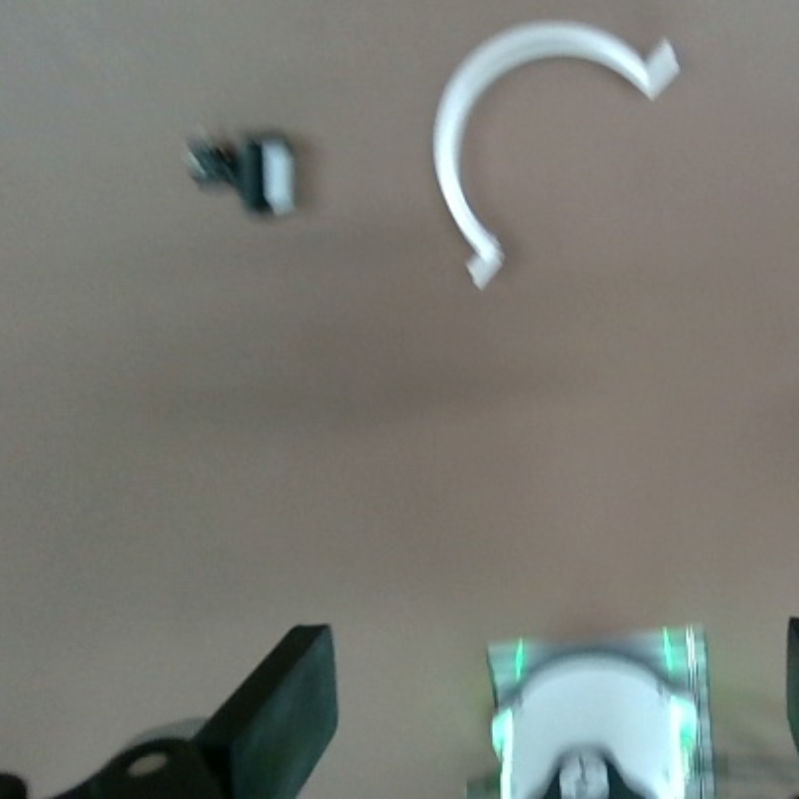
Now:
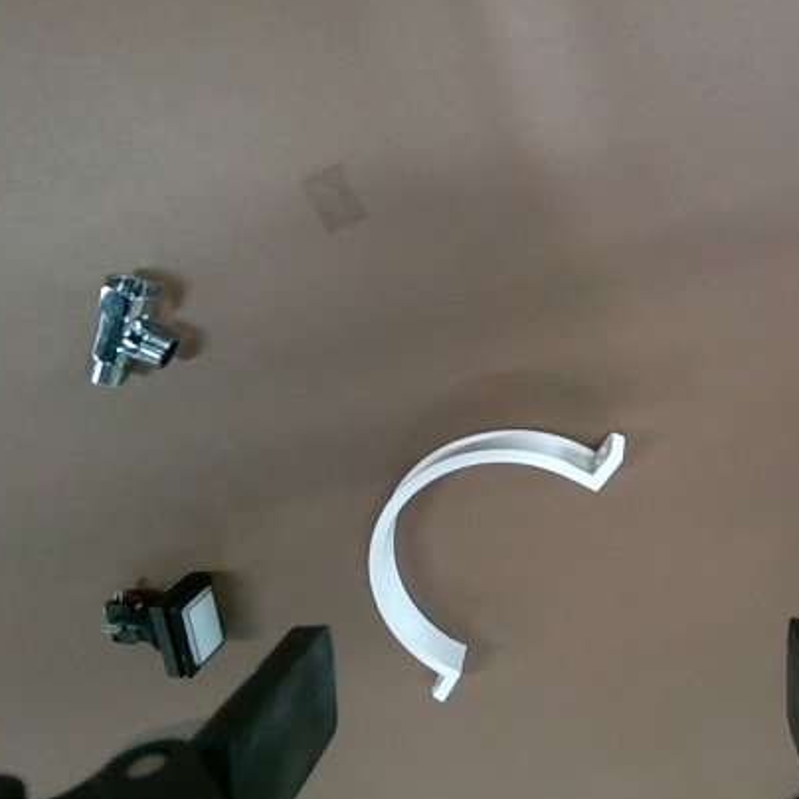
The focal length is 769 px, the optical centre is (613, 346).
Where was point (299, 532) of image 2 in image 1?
[376, 105]
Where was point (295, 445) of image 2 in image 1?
[387, 15]
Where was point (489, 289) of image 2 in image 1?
out of view
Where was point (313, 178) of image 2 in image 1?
out of view
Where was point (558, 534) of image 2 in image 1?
[602, 137]
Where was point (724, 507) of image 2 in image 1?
[748, 128]
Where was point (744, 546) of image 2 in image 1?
[759, 171]
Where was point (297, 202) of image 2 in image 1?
out of view
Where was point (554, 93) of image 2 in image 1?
out of view
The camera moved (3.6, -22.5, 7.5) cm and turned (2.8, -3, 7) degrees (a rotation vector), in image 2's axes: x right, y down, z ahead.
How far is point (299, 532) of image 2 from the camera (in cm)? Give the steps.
Match in image 1: (376, 105)
Lens distortion: small
Without the rotation = (376, 105) rotated by (-2.8, 3, -7) degrees = (398, 176)
Disparity in y = 176 - 532 = -356 px
Pixels from centre = 176 - 346 = -170 px
Depth = (focal length * move down - pixels from centre * move ahead) / disparity = (769 * (-22.5) - (-170) * 7.5) / (-356) = (-17302.5 - (-1275)) / (-356) = -16027.5 / (-356) = 45.0 cm
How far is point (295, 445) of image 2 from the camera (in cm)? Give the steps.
Match in image 1: (387, 15)
Lens distortion: small
Without the rotation = (387, 15) rotated by (-2.8, 3, -7) degrees = (399, 89)
Disparity in y = 89 - 445 = -356 px
Pixels from centre = 89 - 346 = -257 px
Depth = (focal length * move down - pixels from centre * move ahead) / disparity = (769 * (-22.5) - (-257) * 7.5) / (-356) = (-17302.5 - (-1927.5)) / (-356) = -15375 / (-356) = 43.2 cm
